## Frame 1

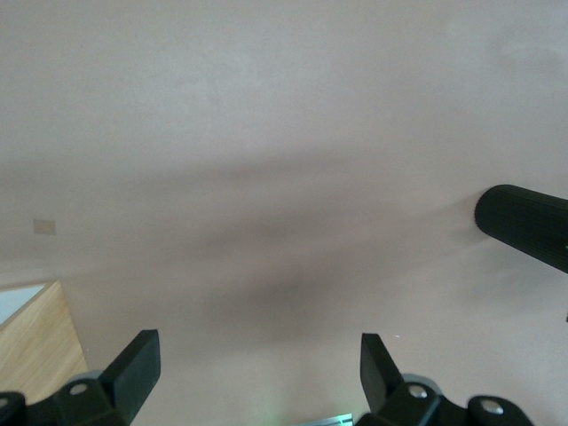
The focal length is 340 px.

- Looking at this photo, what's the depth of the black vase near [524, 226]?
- approx. 48.9 cm
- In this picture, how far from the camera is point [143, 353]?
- approx. 13.5 cm
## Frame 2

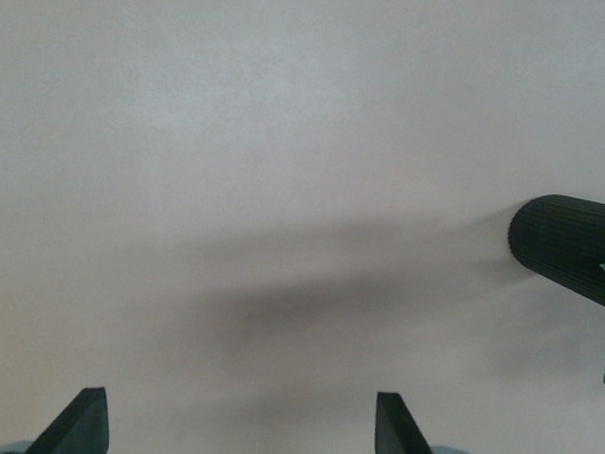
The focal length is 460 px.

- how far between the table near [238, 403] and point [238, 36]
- approx. 44.0 cm
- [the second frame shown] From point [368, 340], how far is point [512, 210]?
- approx. 23.1 cm
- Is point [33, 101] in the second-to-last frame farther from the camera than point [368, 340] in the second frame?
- no
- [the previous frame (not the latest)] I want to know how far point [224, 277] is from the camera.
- approx. 56.4 cm
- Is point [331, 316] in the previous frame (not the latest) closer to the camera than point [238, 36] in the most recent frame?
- no
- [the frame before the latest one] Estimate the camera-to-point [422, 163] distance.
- approx. 55.8 cm
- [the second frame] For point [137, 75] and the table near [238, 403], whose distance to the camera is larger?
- the table near [238, 403]
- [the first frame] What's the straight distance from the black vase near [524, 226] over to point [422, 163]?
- approx. 17.0 cm
